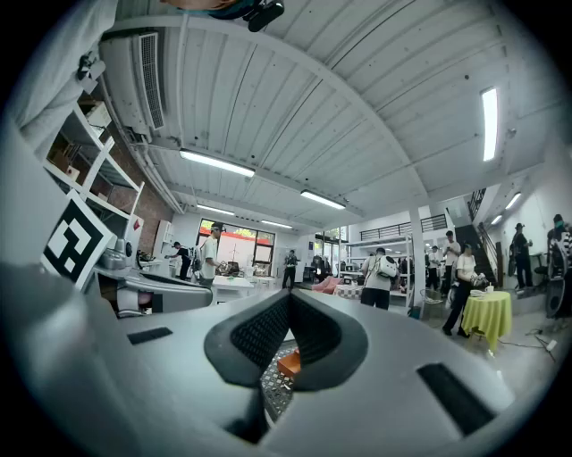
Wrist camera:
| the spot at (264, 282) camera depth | 4.793m. |
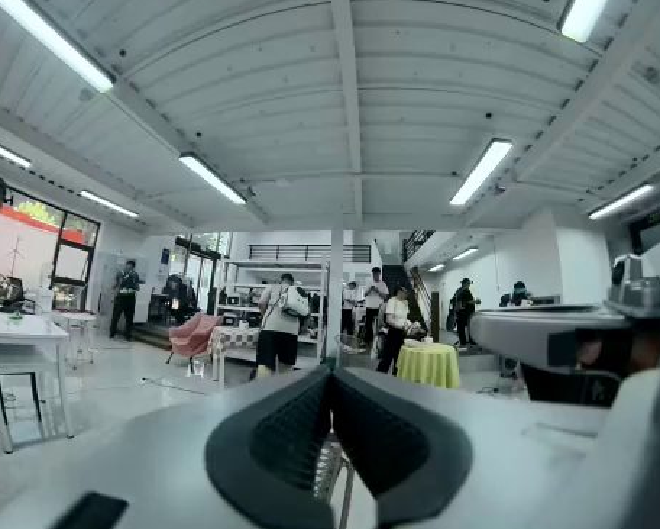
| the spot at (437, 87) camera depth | 1.372m. |
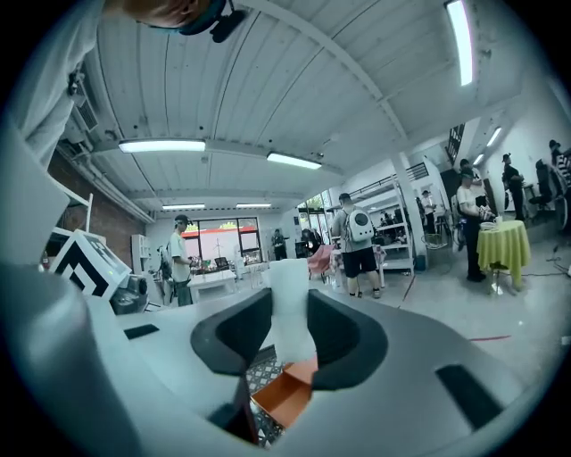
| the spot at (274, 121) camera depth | 1.744m. |
